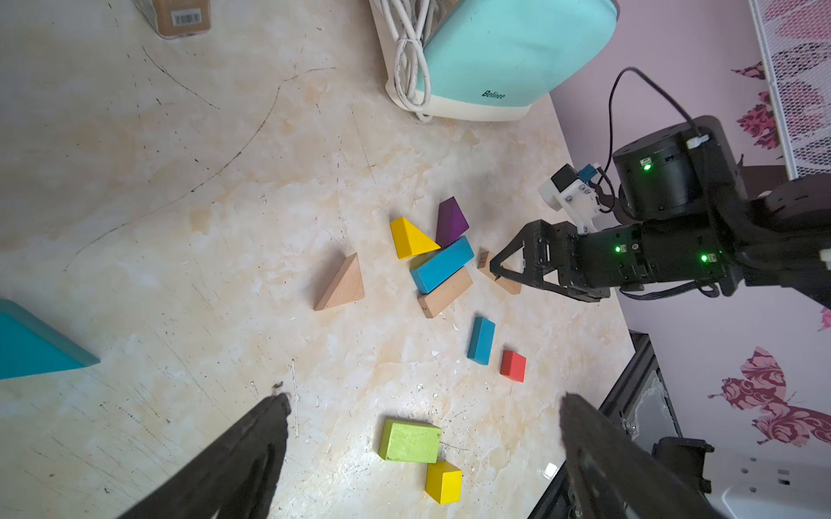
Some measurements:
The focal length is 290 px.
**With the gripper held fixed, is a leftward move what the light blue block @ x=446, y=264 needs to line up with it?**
Yep.

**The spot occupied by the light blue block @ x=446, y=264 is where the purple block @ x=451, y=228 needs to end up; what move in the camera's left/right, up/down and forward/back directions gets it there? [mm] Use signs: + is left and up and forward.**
(+7, -40, -4)

